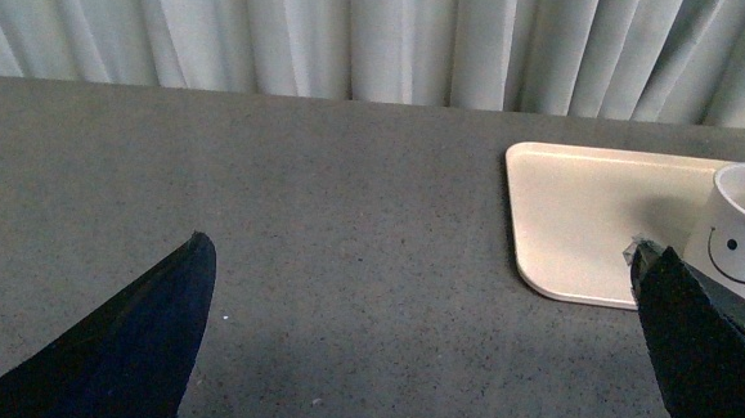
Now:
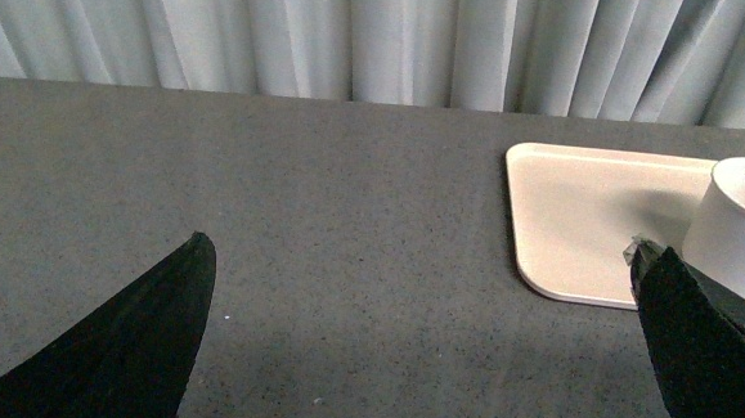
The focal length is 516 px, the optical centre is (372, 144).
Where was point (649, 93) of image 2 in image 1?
[649, 91]
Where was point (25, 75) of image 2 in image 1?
[22, 74]
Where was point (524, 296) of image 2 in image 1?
[523, 296]
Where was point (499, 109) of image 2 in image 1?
[499, 109]
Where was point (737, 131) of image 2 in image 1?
[738, 131]
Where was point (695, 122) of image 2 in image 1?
[695, 121]
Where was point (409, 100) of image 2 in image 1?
[408, 100]
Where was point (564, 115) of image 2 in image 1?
[564, 114]
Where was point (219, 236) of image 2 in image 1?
[218, 235]
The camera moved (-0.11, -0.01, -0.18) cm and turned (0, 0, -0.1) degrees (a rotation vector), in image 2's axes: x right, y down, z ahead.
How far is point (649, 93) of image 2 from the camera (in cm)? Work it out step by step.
Match in image 1: (649, 91)
Lens distortion: small
Corrected for the turn = (649, 91) rotated by (0, 0, 0.1) degrees = (649, 91)
Parallax in y = 91 − 93 = -2 px, too small to triangulate
Depth by eye ≈ 65.7 cm
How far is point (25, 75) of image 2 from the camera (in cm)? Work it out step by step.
Match in image 1: (22, 74)
Lens distortion: small
Corrected for the turn = (22, 74) rotated by (0, 0, 0.1) degrees = (22, 73)
Parallax in x = 22 − 25 = -3 px, too small to triangulate
Depth by eye ≈ 75.7 cm
